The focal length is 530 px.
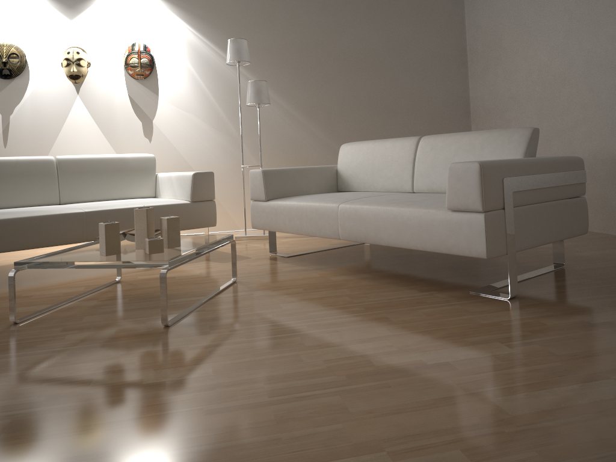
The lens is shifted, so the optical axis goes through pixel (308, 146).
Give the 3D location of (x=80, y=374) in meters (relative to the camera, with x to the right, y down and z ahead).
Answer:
(-0.69, 0.69, 1.59)

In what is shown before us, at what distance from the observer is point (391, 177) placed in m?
3.30

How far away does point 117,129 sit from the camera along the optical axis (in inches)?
185

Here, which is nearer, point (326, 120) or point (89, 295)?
point (89, 295)

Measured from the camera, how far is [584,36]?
3905mm

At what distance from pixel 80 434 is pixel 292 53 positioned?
13.7ft

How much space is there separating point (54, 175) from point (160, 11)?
1.89 meters

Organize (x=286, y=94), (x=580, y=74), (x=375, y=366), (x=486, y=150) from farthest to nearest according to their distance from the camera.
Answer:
(x=286, y=94) → (x=580, y=74) → (x=486, y=150) → (x=375, y=366)

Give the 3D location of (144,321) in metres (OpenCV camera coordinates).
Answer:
(-0.65, 0.70, 2.11)

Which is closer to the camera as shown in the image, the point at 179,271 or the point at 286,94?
the point at 179,271

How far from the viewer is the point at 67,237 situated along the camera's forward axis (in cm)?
311

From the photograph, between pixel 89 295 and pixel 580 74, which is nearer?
pixel 89 295

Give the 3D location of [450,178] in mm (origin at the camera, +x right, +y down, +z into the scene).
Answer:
(600, 136, 2223)

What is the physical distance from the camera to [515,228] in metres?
2.23

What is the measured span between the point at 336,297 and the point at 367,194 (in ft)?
2.90

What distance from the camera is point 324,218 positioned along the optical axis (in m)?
2.87

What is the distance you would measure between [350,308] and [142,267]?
2.79 feet

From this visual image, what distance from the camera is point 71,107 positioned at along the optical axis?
461 cm

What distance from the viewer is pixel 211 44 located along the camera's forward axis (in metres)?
4.91

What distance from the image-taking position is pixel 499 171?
7.15ft

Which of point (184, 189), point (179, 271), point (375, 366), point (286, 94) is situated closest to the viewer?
point (375, 366)

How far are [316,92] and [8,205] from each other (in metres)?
2.79

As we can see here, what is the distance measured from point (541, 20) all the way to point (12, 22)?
4478 millimetres
